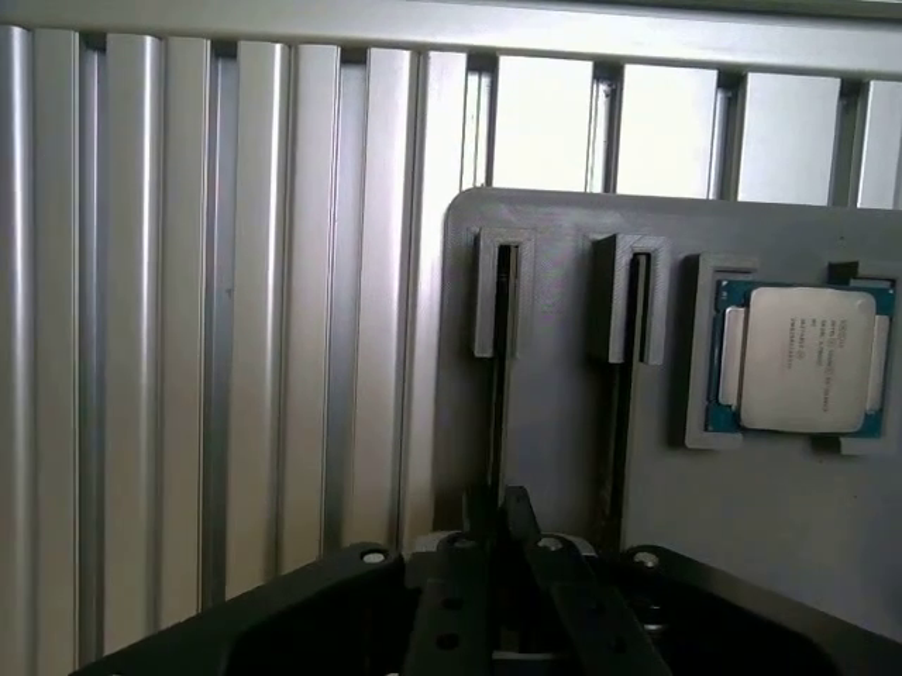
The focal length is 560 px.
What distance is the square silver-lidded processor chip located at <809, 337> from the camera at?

The distance between the lens and the square silver-lidded processor chip located at <809, 337> is 15.8 cm.

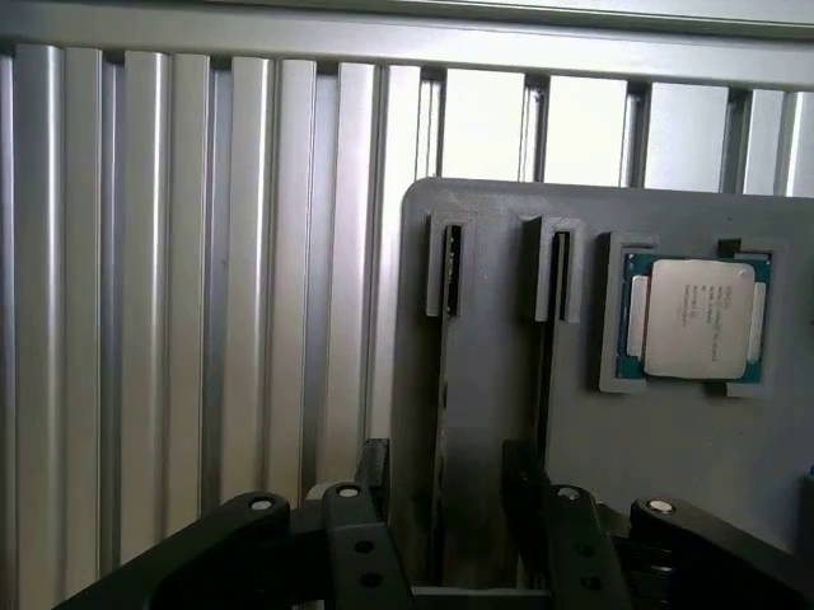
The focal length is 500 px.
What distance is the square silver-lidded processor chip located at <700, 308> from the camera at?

The distance between the lens and the square silver-lidded processor chip located at <700, 308> is 17.5 cm.

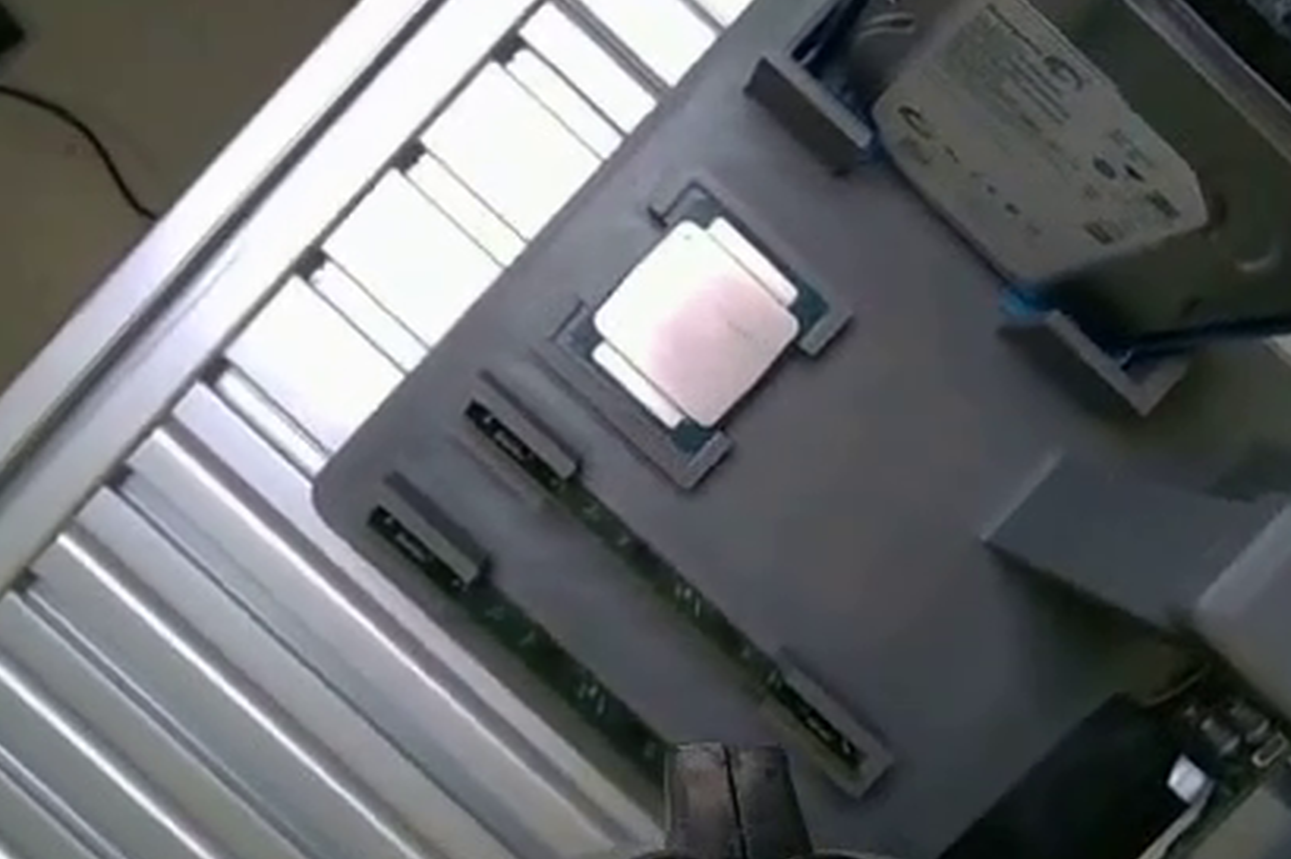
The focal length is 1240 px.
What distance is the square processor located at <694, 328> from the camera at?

The distance between the lens and the square processor located at <694, 328> is 31.6 cm.

